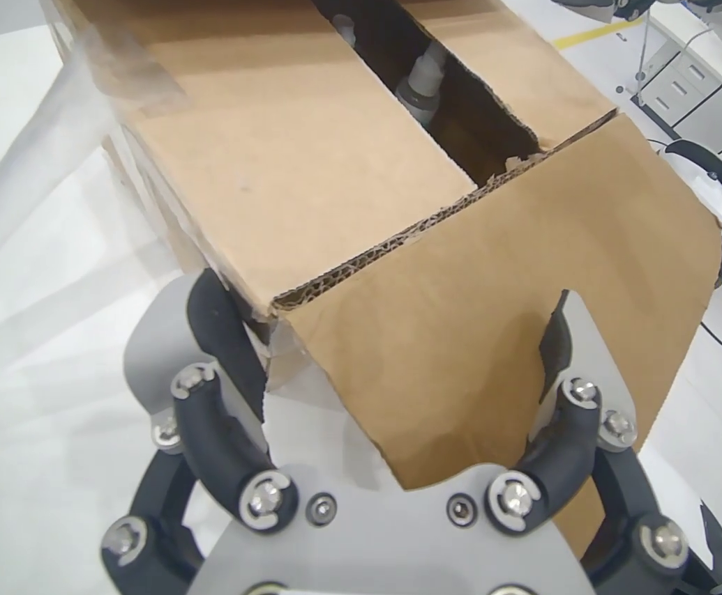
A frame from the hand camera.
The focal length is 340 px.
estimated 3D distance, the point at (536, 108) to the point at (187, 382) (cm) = 23
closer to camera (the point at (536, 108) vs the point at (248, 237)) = point at (248, 237)
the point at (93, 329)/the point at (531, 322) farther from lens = point at (93, 329)
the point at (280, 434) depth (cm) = 24
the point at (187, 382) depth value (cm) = 8
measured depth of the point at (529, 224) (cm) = 15
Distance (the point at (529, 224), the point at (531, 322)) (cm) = 5
